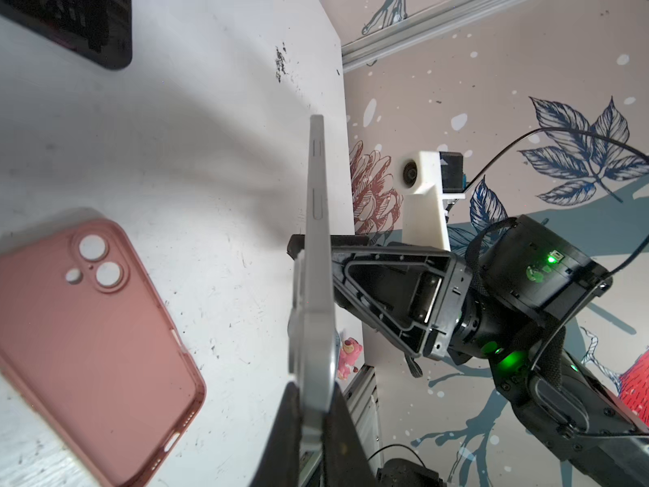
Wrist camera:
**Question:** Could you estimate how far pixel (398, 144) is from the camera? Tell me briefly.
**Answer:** 25.4 inches from the camera.

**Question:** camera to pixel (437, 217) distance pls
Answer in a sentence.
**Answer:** It's about 8.4 inches away.

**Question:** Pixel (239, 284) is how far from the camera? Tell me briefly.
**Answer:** Somewhere near 10.7 inches.

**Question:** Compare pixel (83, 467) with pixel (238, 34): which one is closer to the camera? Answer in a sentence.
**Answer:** Pretty sure it's pixel (83, 467).

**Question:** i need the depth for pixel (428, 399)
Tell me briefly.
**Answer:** 24.4 inches, roughly.

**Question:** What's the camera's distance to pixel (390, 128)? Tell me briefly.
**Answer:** About 25.8 inches.

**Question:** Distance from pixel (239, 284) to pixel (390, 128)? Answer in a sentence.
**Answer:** I get 21.2 inches.

